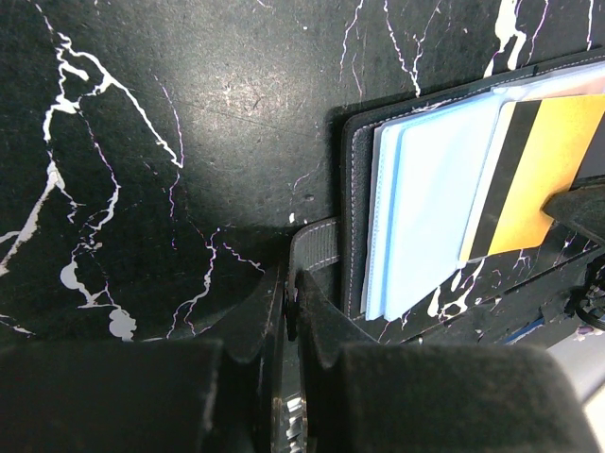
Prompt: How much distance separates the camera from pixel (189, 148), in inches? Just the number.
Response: 4.3

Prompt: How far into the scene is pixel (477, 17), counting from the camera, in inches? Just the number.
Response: 5.3

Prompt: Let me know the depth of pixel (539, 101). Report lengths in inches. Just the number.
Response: 6.0

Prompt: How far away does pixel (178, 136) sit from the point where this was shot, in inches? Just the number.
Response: 4.1

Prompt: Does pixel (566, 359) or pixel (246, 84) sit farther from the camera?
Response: pixel (566, 359)

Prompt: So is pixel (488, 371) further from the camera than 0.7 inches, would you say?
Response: Yes

